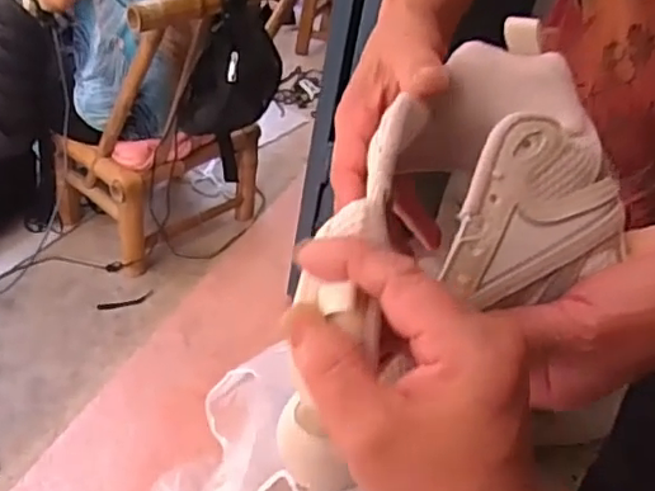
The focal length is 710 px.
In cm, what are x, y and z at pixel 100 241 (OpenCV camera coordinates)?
(-52.7, -0.9, 159.6)

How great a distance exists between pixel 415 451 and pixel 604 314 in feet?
0.413

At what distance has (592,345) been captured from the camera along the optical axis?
30.9cm

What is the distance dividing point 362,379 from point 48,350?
4.014 ft

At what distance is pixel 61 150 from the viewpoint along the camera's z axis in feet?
4.691

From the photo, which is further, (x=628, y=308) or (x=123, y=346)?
(x=123, y=346)

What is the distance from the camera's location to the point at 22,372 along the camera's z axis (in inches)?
49.04

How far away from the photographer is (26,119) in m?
1.381

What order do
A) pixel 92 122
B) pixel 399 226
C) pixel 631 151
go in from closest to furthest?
pixel 399 226 < pixel 631 151 < pixel 92 122

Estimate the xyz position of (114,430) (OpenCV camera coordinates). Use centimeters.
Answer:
(-36.0, 31.4, 114.0)

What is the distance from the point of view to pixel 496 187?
1.020 feet

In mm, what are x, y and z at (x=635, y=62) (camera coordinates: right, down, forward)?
(214, -127, 565)

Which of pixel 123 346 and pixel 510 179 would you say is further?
pixel 123 346

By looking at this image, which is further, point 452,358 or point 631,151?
point 631,151

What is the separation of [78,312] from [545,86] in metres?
1.226

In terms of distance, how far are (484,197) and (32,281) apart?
131.9 centimetres

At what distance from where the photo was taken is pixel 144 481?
1070 millimetres

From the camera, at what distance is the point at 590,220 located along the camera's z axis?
327mm

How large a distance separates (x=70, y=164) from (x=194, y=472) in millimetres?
731

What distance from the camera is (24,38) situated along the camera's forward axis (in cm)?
134.8

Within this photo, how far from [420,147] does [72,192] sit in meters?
1.312

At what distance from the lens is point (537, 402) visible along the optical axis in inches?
13.13

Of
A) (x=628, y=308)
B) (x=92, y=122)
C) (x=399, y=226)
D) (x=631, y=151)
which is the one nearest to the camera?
(x=628, y=308)
